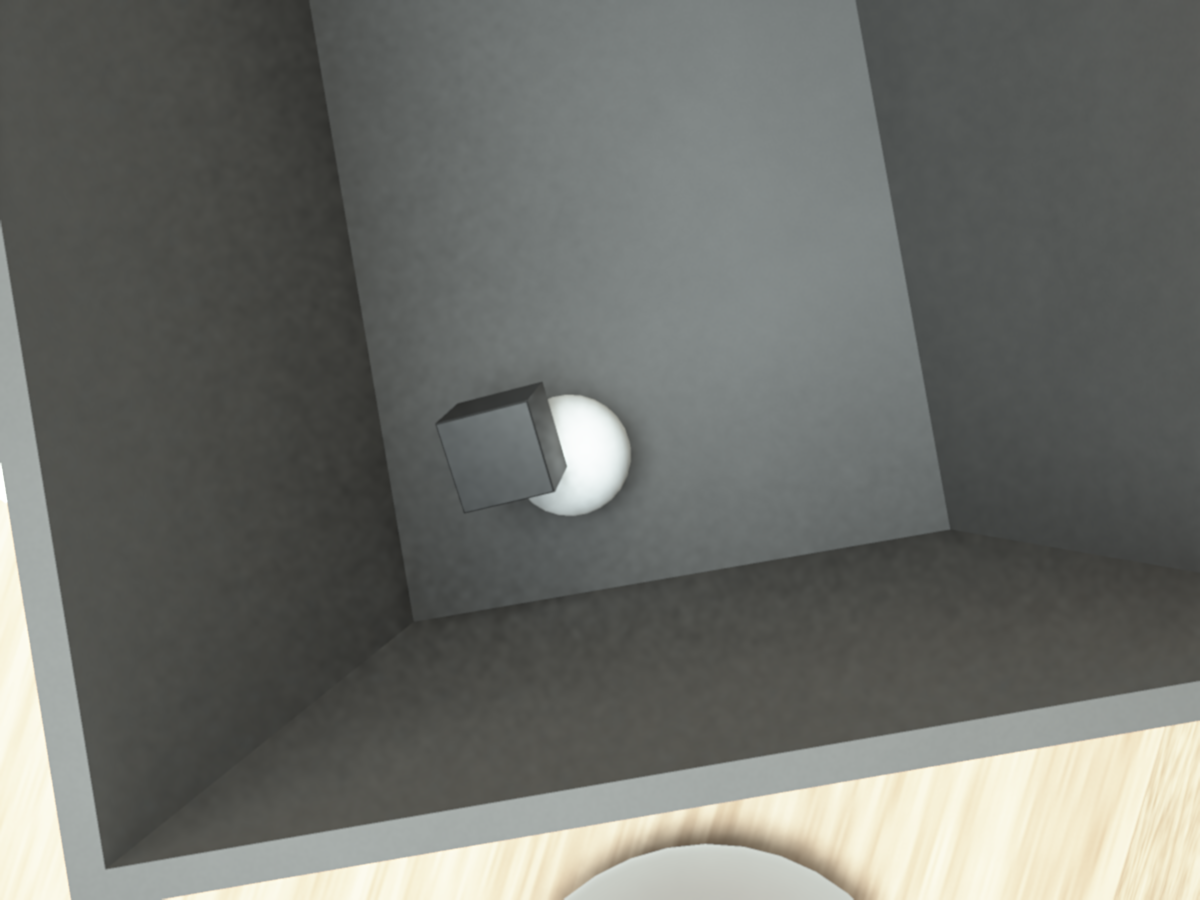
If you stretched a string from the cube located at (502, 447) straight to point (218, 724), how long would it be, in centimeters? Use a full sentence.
The real-world distance between the cube located at (502, 447) and point (218, 724) is approximately 12.4 centimetres.
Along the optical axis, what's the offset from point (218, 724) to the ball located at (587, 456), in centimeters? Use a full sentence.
The distance from the camera to the ball located at (587, 456) exceeds that to point (218, 724) by 13.6 centimetres.
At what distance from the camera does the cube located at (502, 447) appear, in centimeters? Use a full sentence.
The cube located at (502, 447) sits 28.3 centimetres from the camera.
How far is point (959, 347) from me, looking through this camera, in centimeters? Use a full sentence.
The camera sees point (959, 347) at a depth of 31.2 centimetres.
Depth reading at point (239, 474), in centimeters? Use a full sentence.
Point (239, 474) sits 20.8 centimetres from the camera.
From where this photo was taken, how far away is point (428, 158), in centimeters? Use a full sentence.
The camera is separated from point (428, 158) by 35.4 centimetres.
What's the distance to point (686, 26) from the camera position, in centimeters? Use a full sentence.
The image puts point (686, 26) at a depth of 35.4 centimetres.
